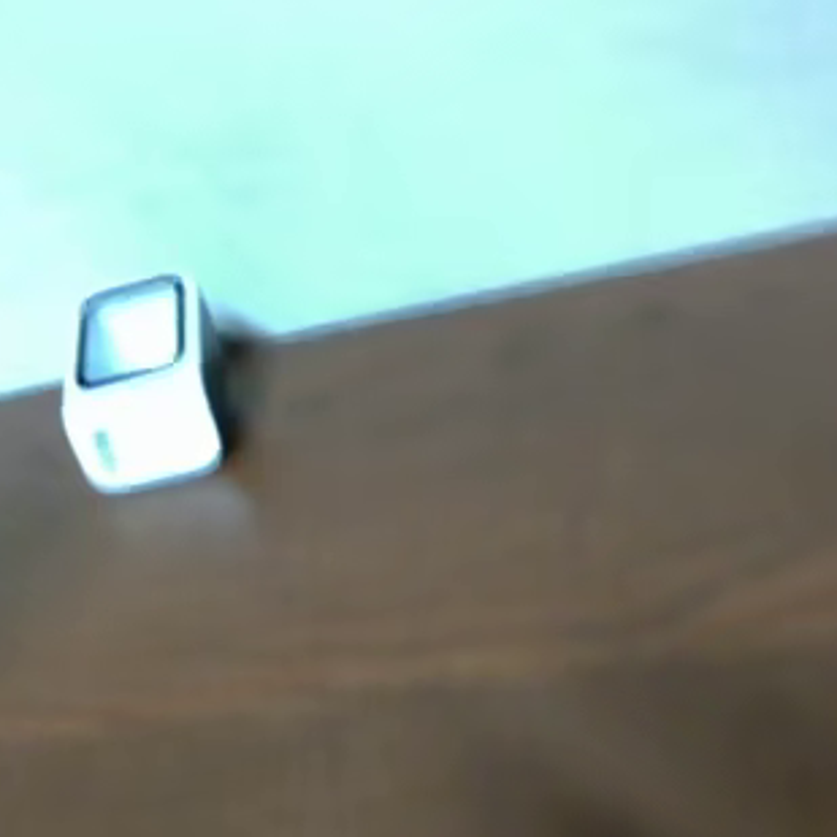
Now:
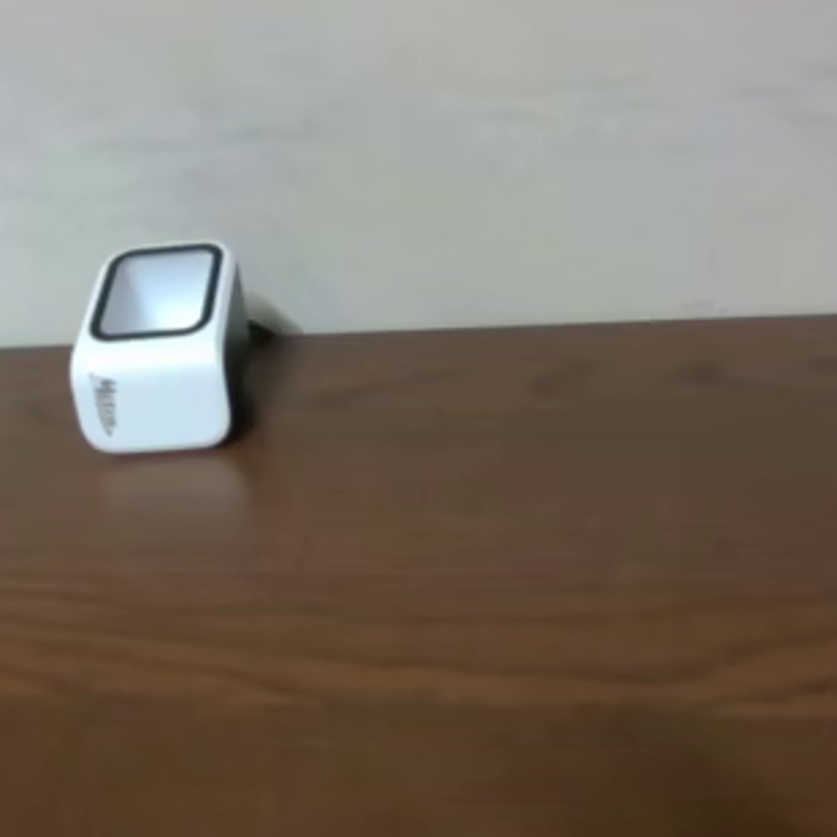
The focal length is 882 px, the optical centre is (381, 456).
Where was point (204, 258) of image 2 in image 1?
[168, 291]
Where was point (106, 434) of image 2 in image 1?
[109, 476]
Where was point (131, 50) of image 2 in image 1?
[60, 100]
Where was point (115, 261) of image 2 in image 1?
[85, 306]
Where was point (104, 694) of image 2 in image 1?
[160, 719]
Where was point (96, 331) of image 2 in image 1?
[80, 380]
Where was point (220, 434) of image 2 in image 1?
[215, 460]
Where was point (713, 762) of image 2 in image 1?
[692, 692]
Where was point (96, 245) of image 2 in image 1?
[61, 286]
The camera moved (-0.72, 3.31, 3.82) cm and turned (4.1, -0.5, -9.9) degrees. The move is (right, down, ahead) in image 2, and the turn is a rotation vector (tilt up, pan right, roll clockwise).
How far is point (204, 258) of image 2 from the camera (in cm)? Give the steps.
Match in image 1: (168, 291)
Lens distortion: small
Corrected for the turn = (168, 291) rotated by (-4.1, 0.5, 9.9) degrees = (204, 323)
Shift in y = 323 - 258 = 65 px
Pixels from centre = 323 - 456 = -133 px
Depth = (focal length × move down - pixels from centre × move ahead) / shift = (882 × 3.31 - (-133) × 3.82) / 65 = (2919.42 - (-508.06)) / 65 = 3427.48 / 65 = 52.7 cm
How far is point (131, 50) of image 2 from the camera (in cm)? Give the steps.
Match in image 1: (60, 100)
Lens distortion: small
Corrected for the turn = (60, 100) rotated by (-4.1, 0.5, 9.9) degrees = (136, 125)
Shift in y = 125 - 50 = 75 px
Pixels from centre = 125 - 456 = -331 px
Depth = (focal length × move down - pixels from centre × move ahead) / shift = (882 × 3.31 - (-331) × 3.82) / 75 = (2919.42 - (-1264.42)) / 75 = 4183.84 / 75 = 55.8 cm
